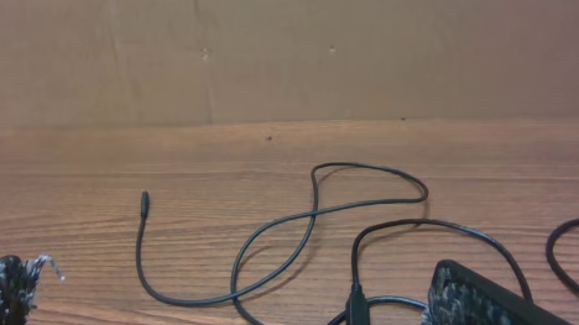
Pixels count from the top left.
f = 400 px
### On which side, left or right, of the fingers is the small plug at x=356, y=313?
Right.

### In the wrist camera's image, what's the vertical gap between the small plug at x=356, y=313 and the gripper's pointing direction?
Down: 0.169 metres.

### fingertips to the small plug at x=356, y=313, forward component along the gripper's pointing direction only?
0.138 metres.

